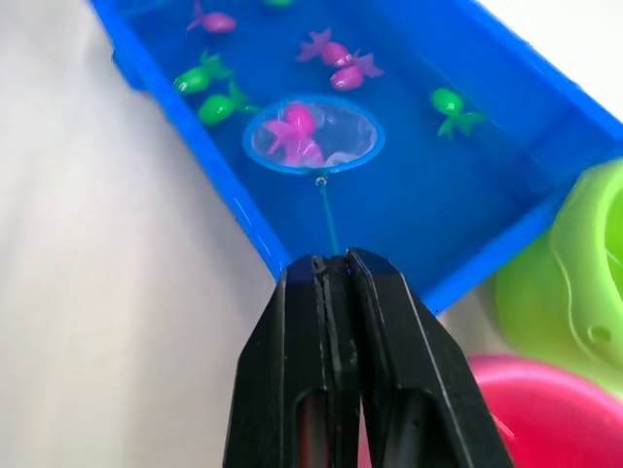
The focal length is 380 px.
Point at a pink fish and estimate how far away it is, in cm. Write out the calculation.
Position in the image: (336, 56)
Edge pixels: (301, 42), (347, 50)
Apparent size = √((347 - 301)² + (50 - 42)²) = 47 px
Real size ≈ 3.2 cm
Distance from the camera = focal length · real size / apparent size = 380 · 3.2 / 47 = 25.9 cm
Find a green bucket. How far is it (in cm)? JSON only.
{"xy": [559, 292], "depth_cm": 15.6}
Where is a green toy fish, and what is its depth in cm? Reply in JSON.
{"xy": [196, 80], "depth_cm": 24.3}
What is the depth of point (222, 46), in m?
0.260
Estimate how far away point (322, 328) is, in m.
0.063
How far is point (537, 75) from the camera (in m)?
0.207
